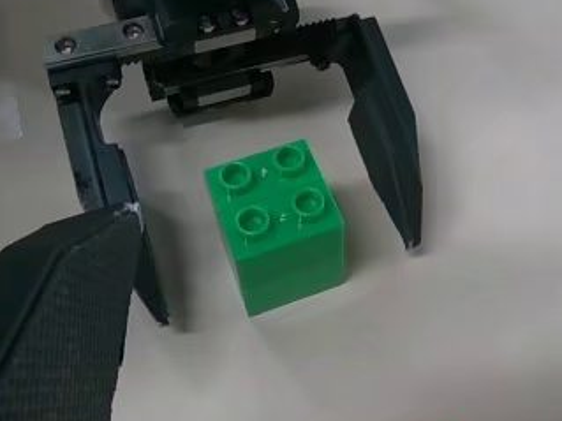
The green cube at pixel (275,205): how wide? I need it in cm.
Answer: 3.1
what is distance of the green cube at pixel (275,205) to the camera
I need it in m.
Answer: 0.192
